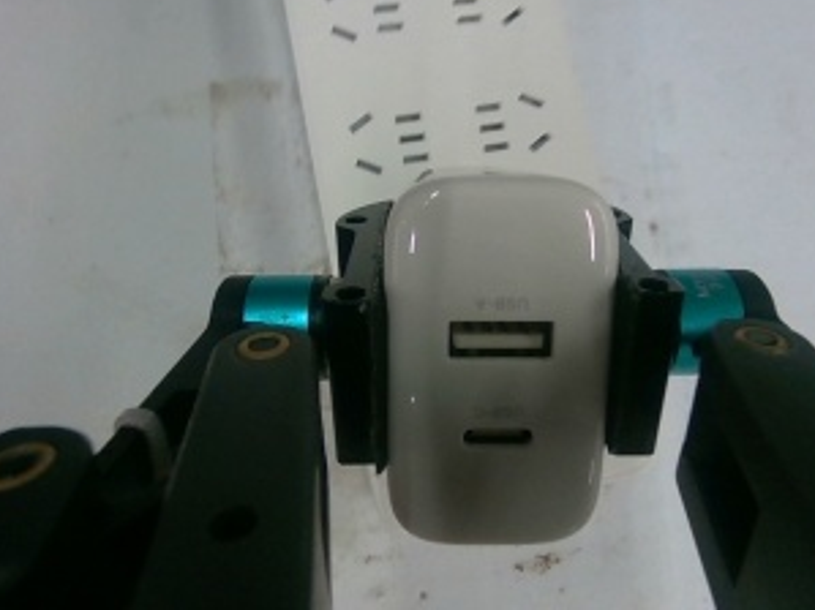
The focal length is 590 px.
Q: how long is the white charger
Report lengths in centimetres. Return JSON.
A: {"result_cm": 6.1}
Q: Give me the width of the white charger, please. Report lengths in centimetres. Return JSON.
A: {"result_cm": 3.3}
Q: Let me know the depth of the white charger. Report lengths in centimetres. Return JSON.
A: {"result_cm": 8.8}
